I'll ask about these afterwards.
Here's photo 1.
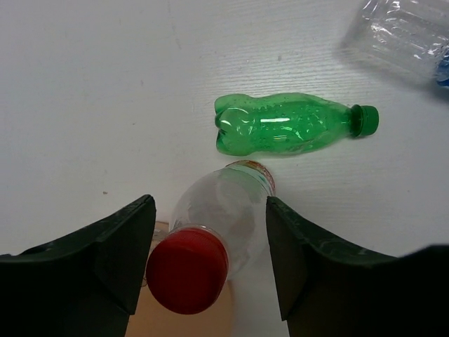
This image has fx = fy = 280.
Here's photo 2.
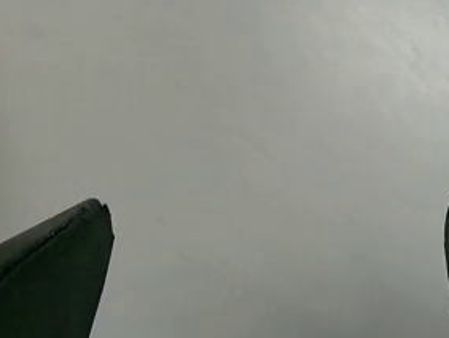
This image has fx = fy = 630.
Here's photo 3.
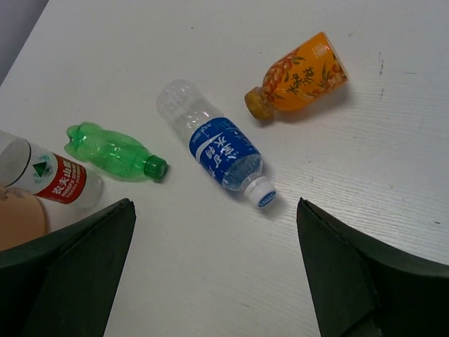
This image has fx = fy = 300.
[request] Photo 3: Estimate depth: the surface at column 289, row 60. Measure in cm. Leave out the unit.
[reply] 34.0
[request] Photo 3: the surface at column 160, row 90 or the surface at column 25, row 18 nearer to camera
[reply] surface at column 160, row 90
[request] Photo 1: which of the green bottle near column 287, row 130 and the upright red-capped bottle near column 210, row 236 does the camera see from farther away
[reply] green bottle
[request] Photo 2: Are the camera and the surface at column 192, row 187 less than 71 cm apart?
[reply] Yes.
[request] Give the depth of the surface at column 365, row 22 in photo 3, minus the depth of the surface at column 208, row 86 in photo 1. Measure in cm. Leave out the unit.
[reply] 6.9
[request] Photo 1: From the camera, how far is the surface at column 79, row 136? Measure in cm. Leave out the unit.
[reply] 37.0
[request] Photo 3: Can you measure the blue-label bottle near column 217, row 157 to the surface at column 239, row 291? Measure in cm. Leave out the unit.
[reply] 15.2
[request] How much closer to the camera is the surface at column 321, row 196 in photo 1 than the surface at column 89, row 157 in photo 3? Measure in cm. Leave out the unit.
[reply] 13.0
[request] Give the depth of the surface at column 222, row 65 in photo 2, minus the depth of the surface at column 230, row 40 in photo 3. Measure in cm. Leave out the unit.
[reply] -12.2
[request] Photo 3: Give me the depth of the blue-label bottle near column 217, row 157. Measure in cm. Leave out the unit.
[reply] 33.8
